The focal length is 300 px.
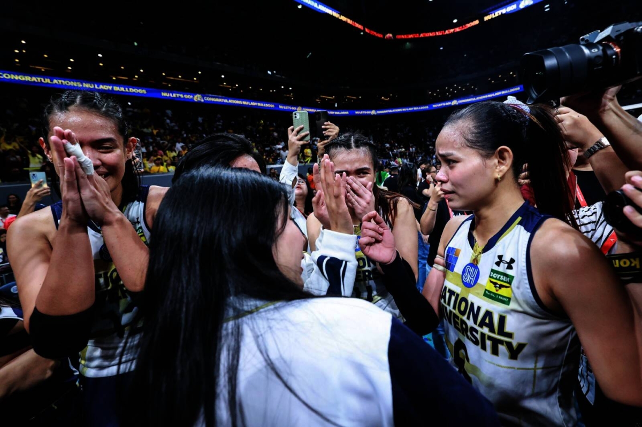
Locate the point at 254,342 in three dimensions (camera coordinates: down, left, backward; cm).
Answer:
(26, 13, -61)

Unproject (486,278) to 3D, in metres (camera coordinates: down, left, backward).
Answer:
(0.26, -0.67, -1.23)

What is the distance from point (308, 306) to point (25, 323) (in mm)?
1277

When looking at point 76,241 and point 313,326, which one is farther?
point 76,241

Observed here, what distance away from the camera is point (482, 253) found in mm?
1297

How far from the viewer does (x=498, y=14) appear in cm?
2270

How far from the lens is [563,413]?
3.73 ft

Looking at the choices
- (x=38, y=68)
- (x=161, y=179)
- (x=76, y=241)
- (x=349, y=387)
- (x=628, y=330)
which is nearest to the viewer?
(x=349, y=387)

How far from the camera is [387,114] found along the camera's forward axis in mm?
25766

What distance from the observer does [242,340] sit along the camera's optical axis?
0.61 metres

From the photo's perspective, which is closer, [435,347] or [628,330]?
[628,330]

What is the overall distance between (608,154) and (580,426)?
104 centimetres

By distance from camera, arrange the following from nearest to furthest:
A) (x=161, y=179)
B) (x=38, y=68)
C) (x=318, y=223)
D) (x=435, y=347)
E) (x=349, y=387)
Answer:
(x=349, y=387) → (x=318, y=223) → (x=435, y=347) → (x=161, y=179) → (x=38, y=68)

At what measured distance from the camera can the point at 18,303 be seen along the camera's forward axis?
184cm

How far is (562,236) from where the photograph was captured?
1.04 metres

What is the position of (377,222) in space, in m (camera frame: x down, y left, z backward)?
(0.04, -0.27, -1.44)

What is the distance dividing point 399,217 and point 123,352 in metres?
1.67

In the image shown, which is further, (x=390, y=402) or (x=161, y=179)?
(x=161, y=179)

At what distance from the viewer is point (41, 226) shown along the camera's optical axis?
4.27 ft

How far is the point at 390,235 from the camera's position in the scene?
56.7 inches

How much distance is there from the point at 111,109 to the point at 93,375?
1.20 metres

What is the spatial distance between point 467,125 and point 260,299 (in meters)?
1.19

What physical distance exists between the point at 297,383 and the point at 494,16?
30.2 m
